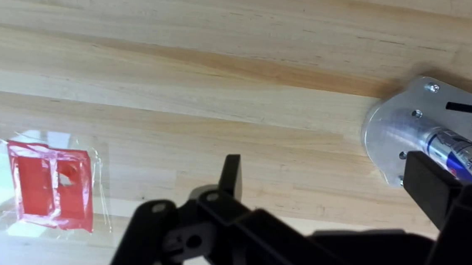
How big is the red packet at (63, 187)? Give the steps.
True size ≈ 12.5 cm
Endpoints: (13, 182), (91, 190)
Size in the image = √((91 − 13)² + (190 − 182)²) = 78 px
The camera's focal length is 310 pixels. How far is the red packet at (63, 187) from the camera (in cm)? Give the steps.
Depth = focal length × true size ÷ size in the image = 310 × 12.5 ÷ 78 = 49.7 cm
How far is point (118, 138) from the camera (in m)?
0.485
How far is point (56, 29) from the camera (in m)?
0.431
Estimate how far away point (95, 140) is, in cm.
48.5
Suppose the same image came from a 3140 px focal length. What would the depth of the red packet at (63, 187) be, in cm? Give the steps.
Depth = focal length × true size ÷ size in the image = 3140 × 12.5 ÷ 78 = 503.2 cm
